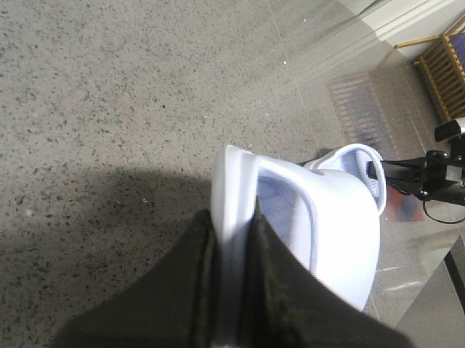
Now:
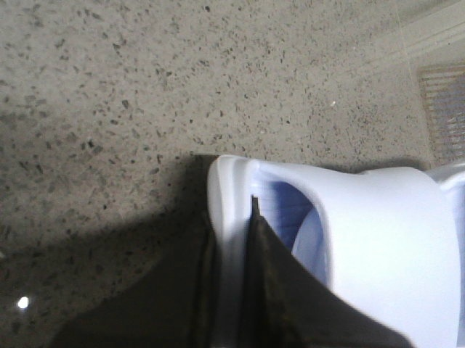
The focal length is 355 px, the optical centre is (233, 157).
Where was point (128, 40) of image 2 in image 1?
[125, 141]
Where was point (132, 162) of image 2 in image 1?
[140, 209]
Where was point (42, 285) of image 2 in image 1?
[112, 280]
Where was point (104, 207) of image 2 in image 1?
[132, 236]
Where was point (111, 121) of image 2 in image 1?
[126, 189]
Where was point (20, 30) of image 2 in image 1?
[75, 151]
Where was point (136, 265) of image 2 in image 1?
[153, 264]
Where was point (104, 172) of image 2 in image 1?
[128, 217]
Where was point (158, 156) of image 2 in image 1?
[153, 203]
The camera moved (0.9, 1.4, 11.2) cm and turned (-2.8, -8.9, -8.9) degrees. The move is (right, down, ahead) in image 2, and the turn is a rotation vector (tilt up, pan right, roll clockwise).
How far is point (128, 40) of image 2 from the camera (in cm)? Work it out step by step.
Match in image 1: (125, 141)
Lens distortion: small
With the camera's turn undone = (125, 141) rotated by (2.8, 8.9, 8.9) degrees = (187, 113)
Disparity in y = 113 − 40 = 73 px
Pixels from centre = 113 − 157 = -44 px
Depth = (focal length × move down − pixels from centre × move ahead) ÷ disparity = (355 × 1.4 − (-44) × 11.2) ÷ 73 = (497 − (-492.8)) ÷ 73 = 989.8 ÷ 73 = 13.6 cm
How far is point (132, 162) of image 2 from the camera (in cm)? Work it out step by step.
Match in image 1: (140, 209)
Lens distortion: small
With the camera's turn undone = (140, 209) rotated by (2.8, 8.9, 8.9) degrees = (192, 180)
Disparity in x = 192 − 132 = 60 px
Pixels from centre = 192 − 233 = -41 px
Depth = (focal length × move right − pixels from centre × move ahead) ÷ disparity = (355 × 0.9 − (-41) × 11.2) ÷ 60 = (319.5 − (-459.2)) ÷ 60 = 778.7 ÷ 60 = 13.0 cm
